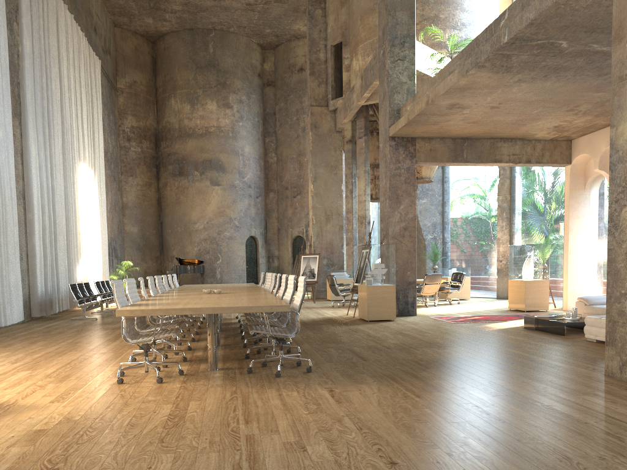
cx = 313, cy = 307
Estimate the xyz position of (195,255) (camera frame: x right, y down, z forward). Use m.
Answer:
(-5.33, -2.35, 24.21)

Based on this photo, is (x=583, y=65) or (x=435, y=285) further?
(x=435, y=285)

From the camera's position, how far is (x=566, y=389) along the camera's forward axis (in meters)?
4.74

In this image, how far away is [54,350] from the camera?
7.67 m

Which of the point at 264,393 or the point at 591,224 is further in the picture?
the point at 591,224

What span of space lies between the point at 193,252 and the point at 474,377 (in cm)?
2044

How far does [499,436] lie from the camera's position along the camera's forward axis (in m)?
3.48

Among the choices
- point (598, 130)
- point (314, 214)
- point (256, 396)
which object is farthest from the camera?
point (314, 214)

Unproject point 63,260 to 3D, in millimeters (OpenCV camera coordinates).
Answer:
(-6677, -1267, 14399)

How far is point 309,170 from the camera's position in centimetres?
1851

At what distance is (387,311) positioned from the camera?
10774mm

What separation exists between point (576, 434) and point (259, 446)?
205 centimetres

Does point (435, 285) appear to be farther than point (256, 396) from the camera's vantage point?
Yes

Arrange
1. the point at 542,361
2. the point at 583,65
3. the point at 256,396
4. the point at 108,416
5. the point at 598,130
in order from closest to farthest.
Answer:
the point at 108,416, the point at 256,396, the point at 542,361, the point at 583,65, the point at 598,130

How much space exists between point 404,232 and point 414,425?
836 centimetres

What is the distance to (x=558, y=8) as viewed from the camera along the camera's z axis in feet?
19.1

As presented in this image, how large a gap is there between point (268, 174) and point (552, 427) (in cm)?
2406

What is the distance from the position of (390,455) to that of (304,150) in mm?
23231

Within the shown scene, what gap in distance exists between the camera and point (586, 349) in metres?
6.91

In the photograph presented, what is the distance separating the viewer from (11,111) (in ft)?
36.9

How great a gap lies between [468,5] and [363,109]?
429 cm

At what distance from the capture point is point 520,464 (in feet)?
9.84

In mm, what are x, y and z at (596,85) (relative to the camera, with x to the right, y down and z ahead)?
(4413, -3457, 8385)
